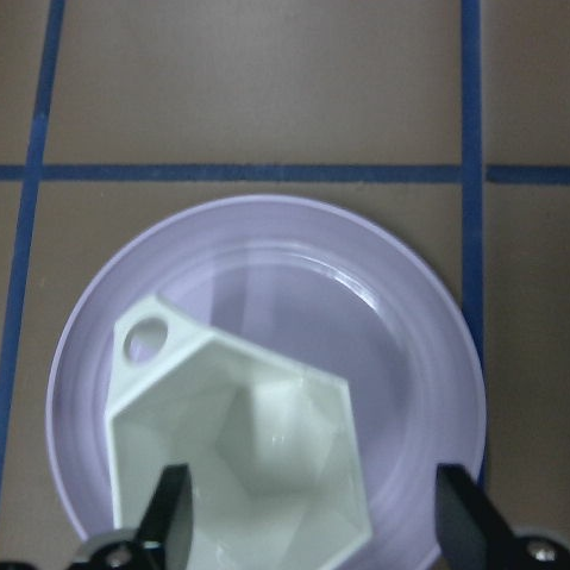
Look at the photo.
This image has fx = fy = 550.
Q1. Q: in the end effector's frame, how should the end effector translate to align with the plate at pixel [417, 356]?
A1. 53 mm right, 15 mm up.

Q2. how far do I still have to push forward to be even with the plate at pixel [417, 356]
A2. 98 mm.

